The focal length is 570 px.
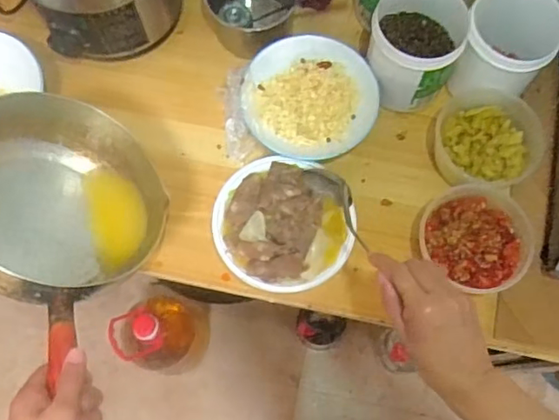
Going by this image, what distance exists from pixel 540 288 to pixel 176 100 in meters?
0.530

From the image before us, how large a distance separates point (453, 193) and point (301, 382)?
827 millimetres

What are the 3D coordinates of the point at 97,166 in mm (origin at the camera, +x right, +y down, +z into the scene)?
(-199, -47, 633)

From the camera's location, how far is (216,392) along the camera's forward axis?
1336 mm

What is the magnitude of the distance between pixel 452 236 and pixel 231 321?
0.793 m

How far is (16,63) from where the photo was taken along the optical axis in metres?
0.726

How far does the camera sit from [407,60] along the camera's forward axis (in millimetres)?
688

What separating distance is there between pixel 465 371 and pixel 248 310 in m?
0.960

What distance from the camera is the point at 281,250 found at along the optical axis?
0.660 meters

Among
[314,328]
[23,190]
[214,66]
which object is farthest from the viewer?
[314,328]

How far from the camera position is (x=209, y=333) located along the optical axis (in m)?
1.354

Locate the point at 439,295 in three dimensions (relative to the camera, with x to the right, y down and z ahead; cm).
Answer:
(12.9, 6.9, 45.3)

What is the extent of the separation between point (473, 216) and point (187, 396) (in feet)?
2.922

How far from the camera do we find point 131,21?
28.28 inches

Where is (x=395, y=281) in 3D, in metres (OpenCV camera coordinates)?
(0.097, 0.060, 0.470)

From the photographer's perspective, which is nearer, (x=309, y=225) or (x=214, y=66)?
(x=309, y=225)

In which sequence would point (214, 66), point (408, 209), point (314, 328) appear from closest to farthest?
point (408, 209) → point (214, 66) → point (314, 328)

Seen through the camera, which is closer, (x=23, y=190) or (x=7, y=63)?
(x=23, y=190)

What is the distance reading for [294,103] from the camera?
74.5cm

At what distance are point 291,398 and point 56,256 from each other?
2.989ft

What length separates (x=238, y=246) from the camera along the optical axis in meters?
0.666

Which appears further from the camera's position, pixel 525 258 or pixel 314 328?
pixel 314 328

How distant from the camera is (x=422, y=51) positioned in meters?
0.740
